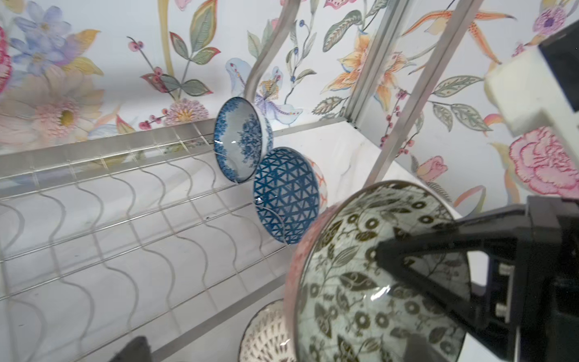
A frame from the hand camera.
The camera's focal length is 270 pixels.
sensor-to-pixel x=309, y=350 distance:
15 cm
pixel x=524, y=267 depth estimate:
12 cm
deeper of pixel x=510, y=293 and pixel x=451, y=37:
pixel x=451, y=37
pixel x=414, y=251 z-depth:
17 cm
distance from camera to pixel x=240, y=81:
54 cm
